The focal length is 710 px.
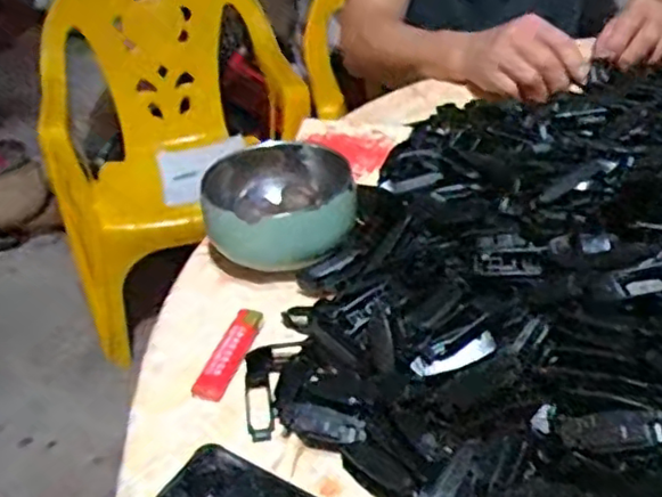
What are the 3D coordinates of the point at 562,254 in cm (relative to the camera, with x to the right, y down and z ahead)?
(13.5, 0.4, 42.4)

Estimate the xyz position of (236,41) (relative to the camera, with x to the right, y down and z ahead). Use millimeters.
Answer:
(-261, -569, 1946)

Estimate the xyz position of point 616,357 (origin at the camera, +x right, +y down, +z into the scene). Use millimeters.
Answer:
(144, 55, 368)

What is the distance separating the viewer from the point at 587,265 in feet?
1.303

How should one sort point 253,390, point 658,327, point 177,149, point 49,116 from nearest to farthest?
1. point 658,327
2. point 253,390
3. point 49,116
4. point 177,149

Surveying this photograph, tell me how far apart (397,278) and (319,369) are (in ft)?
0.265

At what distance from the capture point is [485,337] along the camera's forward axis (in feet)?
1.354

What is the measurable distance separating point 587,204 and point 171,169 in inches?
48.16

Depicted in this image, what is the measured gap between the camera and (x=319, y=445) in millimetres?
415

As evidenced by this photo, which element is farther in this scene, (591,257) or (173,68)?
(173,68)

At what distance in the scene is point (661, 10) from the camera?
80.0cm

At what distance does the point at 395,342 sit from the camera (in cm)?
43.1

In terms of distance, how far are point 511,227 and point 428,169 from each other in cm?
9.4

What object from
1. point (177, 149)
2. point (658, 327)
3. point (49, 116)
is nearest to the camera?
point (658, 327)

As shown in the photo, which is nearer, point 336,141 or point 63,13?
point 336,141

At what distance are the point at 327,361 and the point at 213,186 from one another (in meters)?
0.188

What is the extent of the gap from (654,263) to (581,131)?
0.127 meters

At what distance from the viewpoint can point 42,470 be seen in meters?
1.404

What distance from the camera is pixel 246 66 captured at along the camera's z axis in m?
2.035

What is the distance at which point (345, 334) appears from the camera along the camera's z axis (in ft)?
1.503

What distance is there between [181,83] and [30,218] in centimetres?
73.2

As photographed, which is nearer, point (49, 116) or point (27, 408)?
point (49, 116)

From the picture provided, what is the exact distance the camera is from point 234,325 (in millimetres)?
498
